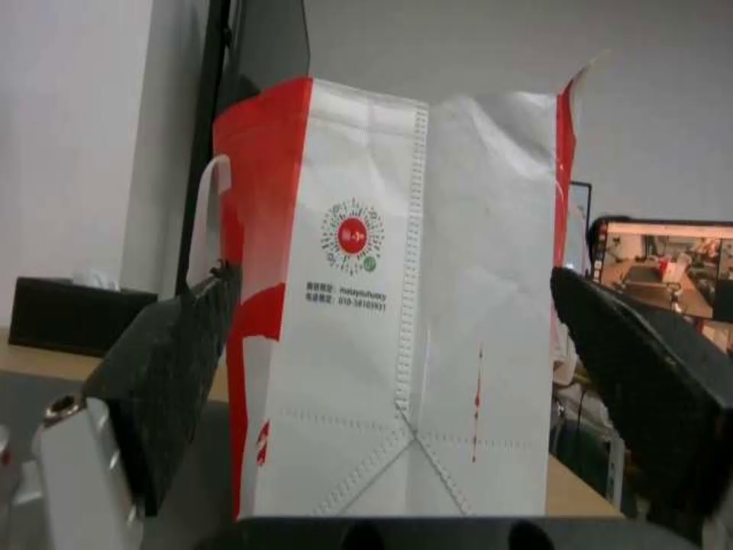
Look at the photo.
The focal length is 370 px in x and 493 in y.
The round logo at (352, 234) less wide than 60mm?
yes
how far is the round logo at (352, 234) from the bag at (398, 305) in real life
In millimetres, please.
It comes to 52mm.
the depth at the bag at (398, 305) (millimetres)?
267mm, roughly.
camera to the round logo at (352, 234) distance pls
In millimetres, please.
Maybe 276mm.
